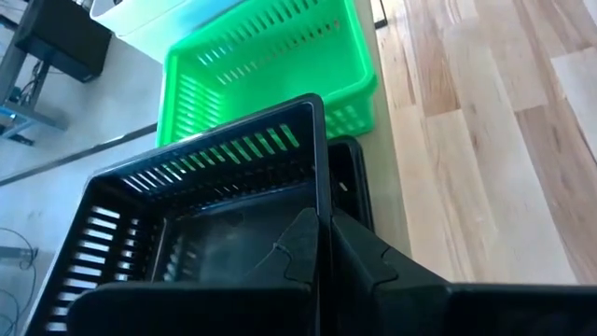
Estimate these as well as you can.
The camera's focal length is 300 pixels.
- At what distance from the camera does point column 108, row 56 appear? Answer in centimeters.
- 282.5 centimeters
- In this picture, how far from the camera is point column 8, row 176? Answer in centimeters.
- 289.8 centimeters
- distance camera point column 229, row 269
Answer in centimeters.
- 17.0 centimeters
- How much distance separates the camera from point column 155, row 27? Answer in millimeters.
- 256 millimeters
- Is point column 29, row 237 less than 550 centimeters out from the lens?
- yep
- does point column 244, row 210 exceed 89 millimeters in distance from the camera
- yep
